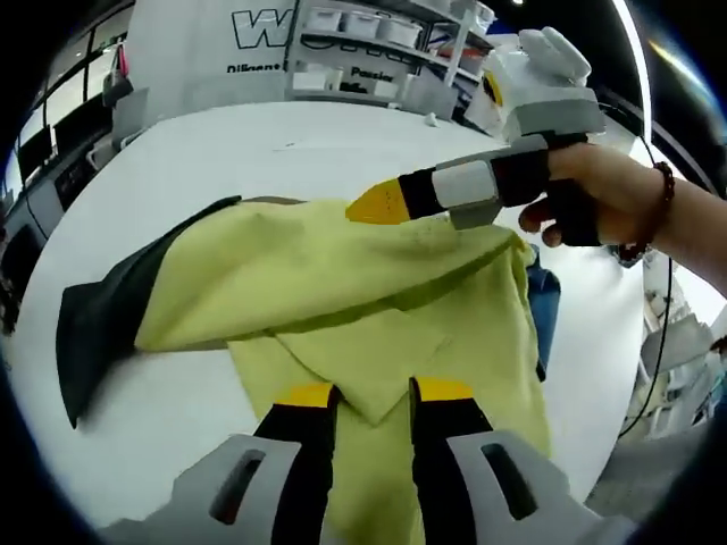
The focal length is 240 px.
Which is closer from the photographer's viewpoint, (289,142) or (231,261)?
(231,261)

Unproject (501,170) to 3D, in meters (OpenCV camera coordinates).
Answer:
(0.069, -0.053, 0.104)

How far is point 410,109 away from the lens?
1.888 m

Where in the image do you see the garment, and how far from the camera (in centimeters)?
(341, 307), 14.2 centimeters

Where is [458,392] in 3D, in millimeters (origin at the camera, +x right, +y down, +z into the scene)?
(38, 51, 88)

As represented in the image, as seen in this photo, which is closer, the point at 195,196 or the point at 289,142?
the point at 195,196

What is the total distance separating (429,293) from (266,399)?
129 mm

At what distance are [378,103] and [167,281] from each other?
2344 mm

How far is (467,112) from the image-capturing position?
1125mm

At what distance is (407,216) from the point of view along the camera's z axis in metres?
0.131

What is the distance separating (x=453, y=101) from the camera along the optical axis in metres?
1.821

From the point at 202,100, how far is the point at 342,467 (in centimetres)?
115.2

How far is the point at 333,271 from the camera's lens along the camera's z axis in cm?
14.7

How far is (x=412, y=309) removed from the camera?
0.166m

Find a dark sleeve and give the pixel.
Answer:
(107, 318)

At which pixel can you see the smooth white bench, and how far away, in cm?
(227, 159), 29.2 cm

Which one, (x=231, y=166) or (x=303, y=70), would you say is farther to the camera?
(x=303, y=70)

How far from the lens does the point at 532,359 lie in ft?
0.490

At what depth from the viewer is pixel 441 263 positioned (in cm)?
16.3

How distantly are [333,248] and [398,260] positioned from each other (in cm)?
4.3
